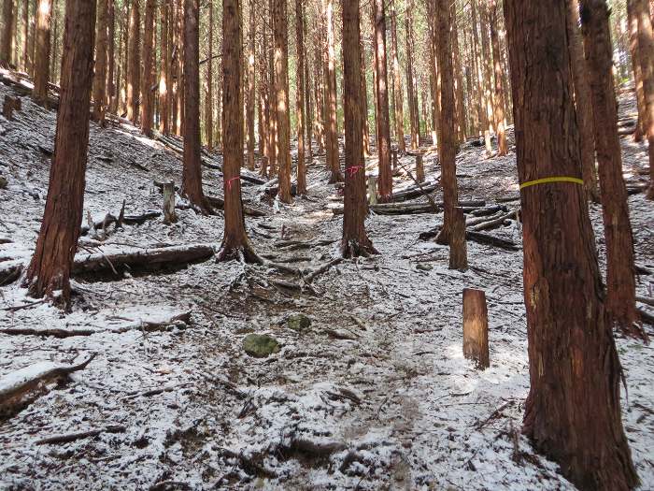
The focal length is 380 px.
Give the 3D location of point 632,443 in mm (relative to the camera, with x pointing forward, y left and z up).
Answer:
(2521, -2030, -1318)

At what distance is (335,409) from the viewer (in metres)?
3.08

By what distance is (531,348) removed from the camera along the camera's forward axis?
2453 millimetres

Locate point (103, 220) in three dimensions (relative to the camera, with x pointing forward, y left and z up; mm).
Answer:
(7078, 4179, 471)

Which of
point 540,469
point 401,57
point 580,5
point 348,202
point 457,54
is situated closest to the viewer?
point 540,469

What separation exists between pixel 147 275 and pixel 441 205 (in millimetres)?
8473

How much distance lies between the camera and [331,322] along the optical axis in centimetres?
507

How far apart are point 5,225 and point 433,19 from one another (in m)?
17.8

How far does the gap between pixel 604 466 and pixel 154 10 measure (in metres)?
19.6

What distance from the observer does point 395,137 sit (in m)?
34.9

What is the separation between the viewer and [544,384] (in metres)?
2.36

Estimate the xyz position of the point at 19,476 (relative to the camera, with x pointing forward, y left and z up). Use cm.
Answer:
(204, 166, -124)

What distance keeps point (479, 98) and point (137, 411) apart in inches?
1268

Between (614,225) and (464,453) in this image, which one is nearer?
(464,453)

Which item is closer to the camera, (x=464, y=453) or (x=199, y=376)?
(x=464, y=453)

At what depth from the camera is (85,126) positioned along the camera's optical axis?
4480mm

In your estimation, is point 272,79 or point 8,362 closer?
point 8,362

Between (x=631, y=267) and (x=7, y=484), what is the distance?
18.2ft

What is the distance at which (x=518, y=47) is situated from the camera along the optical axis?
2375 millimetres

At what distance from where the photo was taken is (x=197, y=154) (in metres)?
9.75

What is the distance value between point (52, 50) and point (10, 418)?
3200 cm

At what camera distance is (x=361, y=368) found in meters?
3.83

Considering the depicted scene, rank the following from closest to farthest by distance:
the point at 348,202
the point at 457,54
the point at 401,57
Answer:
the point at 348,202 → the point at 457,54 → the point at 401,57
